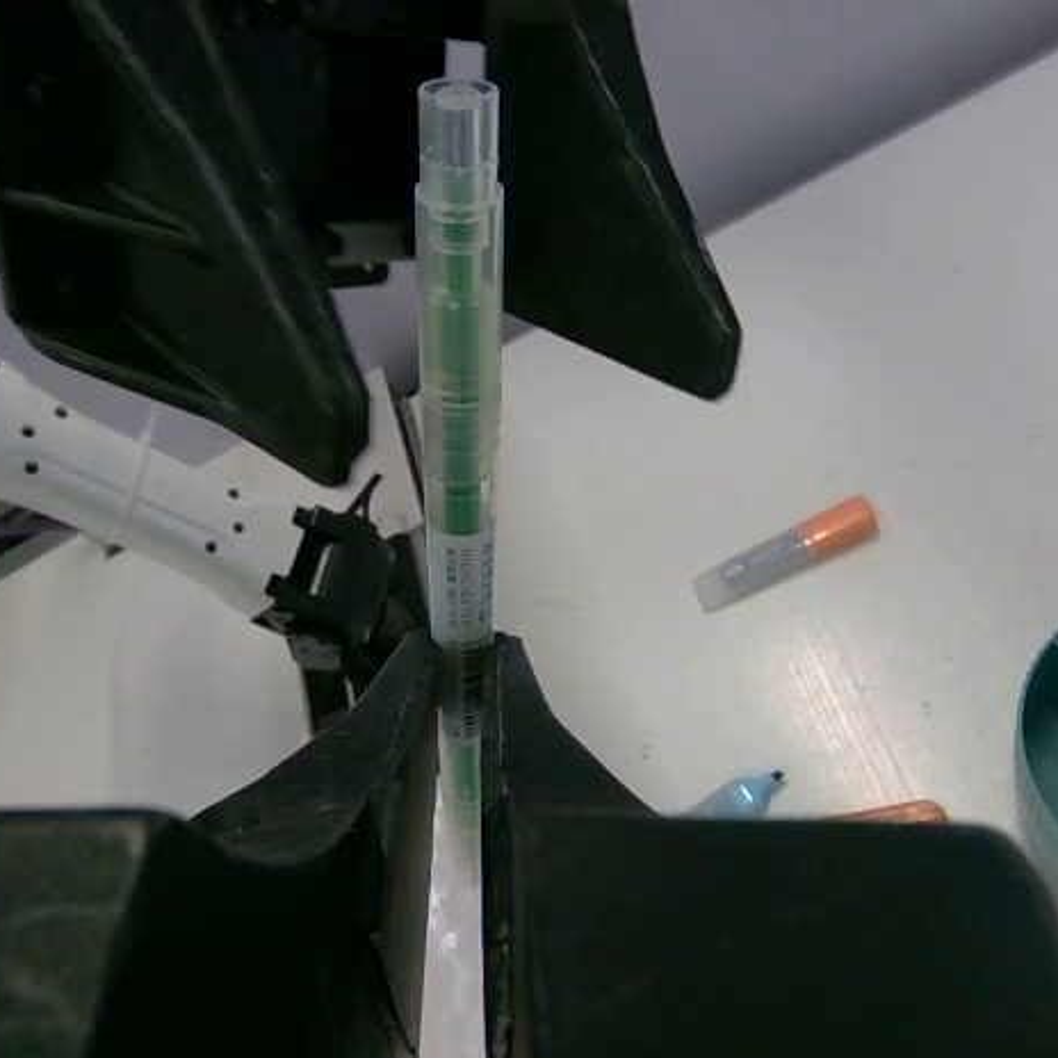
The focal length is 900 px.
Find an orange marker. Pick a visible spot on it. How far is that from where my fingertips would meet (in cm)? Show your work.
Where the fingertips would meet: at (463, 655), depth: about 14.9 cm
Orange marker: at (851, 523), depth: about 54.9 cm
Forward = object depth - fingertip depth = 54.9 - 14.9 = 40.0 cm
Right of the fingertips: about 22.3 cm
Down from the fingertips: about -3.0 cm
Total distance = sqrt(forward^2 + right^2 + down^2) = sqrt(40.0^2 + 22.3^2 + (-3.0)^2) = 45.9 cm
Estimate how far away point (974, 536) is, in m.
0.527
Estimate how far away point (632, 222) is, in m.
0.154
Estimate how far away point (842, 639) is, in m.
0.529
